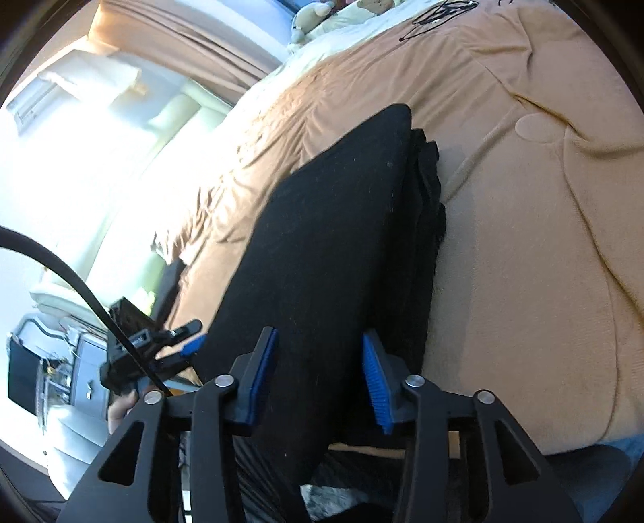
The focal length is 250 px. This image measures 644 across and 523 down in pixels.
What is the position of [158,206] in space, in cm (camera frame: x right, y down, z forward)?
(-82.5, -33.3, 108.7)

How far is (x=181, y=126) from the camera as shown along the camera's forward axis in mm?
1254

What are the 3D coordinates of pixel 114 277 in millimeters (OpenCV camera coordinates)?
(-900, 20, 855)

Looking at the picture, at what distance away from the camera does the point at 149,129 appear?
1.11 m

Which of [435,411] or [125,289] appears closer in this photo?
[435,411]

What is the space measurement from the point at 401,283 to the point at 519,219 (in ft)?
0.35

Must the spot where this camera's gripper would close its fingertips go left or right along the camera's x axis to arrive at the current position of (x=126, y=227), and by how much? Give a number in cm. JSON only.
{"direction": "left", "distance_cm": 91.6}

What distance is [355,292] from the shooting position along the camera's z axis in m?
0.14

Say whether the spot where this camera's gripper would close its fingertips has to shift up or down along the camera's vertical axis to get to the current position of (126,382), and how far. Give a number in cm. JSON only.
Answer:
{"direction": "down", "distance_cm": 8.1}

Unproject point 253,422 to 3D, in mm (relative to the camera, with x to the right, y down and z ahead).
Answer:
(-21, 46, 68)

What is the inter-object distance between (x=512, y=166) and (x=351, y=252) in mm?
161

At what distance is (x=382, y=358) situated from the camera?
3.92 inches

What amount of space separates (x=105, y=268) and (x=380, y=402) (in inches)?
48.34

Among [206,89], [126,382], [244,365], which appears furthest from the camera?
[206,89]

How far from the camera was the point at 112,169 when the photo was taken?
928mm

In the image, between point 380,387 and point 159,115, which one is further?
point 159,115

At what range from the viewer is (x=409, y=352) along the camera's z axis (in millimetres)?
150

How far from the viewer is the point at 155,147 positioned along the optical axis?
43.93 inches

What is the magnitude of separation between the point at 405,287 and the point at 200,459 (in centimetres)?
13.7

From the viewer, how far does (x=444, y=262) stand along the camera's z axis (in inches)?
7.19

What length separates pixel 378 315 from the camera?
5.56 inches

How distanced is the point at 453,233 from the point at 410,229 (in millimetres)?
52

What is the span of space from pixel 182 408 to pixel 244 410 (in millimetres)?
23

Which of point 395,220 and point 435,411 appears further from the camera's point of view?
point 395,220

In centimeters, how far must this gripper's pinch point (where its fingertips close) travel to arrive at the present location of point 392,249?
7.1

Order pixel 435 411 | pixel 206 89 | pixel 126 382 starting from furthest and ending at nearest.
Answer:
pixel 206 89 → pixel 126 382 → pixel 435 411

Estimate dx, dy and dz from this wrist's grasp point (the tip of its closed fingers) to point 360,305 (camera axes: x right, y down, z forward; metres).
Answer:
(0.020, -0.019, 0.008)
